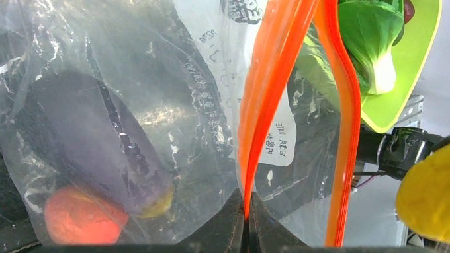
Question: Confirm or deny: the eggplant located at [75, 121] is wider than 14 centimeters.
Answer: nope

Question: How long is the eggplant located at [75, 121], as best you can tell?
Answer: 14.8 centimeters

